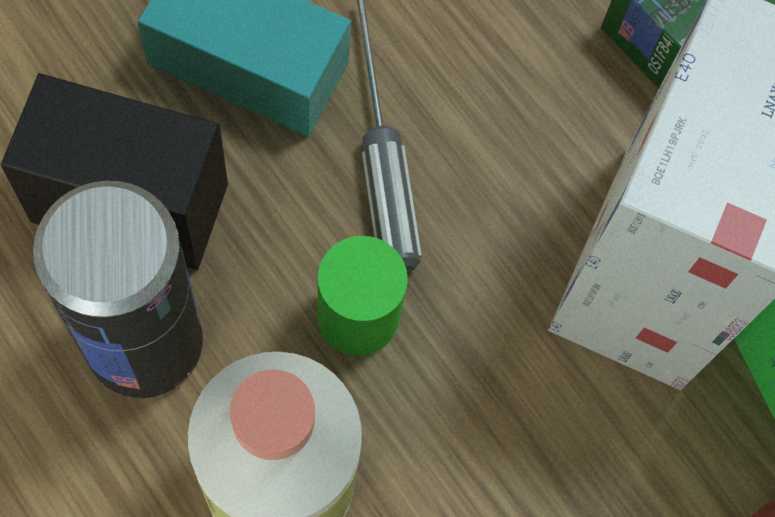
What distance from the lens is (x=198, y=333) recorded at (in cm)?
61.9

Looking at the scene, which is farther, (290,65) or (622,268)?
(290,65)

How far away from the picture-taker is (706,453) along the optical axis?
639 millimetres

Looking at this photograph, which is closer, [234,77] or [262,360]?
[262,360]

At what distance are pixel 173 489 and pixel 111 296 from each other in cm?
14.2

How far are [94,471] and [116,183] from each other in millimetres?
157

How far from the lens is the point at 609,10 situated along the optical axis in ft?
2.262

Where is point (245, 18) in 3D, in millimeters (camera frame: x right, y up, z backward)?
(-66, 111, -651)

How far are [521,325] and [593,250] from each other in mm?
112

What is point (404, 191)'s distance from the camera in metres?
0.656

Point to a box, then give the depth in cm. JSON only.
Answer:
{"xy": [120, 148], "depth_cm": 59.8}

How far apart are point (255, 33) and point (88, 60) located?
0.307 ft

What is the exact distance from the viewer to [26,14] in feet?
2.277

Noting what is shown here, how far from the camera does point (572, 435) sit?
639 millimetres

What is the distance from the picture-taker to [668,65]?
67.6 centimetres

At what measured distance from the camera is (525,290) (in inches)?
26.00

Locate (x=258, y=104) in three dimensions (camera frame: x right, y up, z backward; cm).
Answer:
(-6.1, 7.3, -67.1)

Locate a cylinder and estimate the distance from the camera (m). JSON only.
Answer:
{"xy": [360, 294], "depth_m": 0.598}

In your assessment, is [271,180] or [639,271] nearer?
[639,271]
